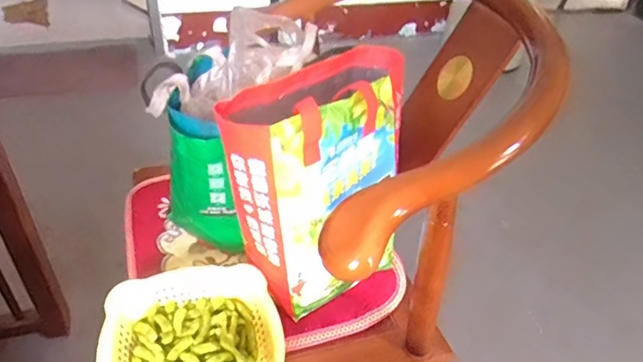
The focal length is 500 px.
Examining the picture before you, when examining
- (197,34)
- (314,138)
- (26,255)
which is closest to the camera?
(314,138)

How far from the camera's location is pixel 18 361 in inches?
43.88

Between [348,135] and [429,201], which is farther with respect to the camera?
[348,135]

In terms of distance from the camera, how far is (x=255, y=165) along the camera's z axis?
0.55 m

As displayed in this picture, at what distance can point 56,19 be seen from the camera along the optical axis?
2.43 metres

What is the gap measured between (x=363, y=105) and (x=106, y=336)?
416 mm

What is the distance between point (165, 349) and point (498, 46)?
56.4cm

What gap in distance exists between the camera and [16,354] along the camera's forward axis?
3.683 ft

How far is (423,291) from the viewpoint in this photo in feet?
1.98

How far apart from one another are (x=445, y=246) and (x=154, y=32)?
197.3 cm

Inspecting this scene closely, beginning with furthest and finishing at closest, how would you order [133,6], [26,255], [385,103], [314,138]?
[133,6] > [26,255] > [385,103] > [314,138]

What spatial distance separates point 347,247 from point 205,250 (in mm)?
406

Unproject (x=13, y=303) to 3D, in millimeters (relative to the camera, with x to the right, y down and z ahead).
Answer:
(-656, 260, 1073)

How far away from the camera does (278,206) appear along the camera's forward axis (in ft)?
1.91

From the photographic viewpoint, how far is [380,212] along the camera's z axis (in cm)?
46.1

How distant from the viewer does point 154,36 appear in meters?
2.18

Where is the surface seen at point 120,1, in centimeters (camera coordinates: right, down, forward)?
(-102.4, -91.3, 256.6)

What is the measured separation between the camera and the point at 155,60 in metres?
2.13

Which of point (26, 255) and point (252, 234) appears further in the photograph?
point (26, 255)

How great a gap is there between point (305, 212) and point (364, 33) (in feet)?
6.47

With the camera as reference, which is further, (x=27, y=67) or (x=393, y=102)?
(x=27, y=67)

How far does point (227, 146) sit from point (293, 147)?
7.5 centimetres

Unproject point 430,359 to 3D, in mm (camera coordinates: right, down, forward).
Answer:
(152, 248, 704)
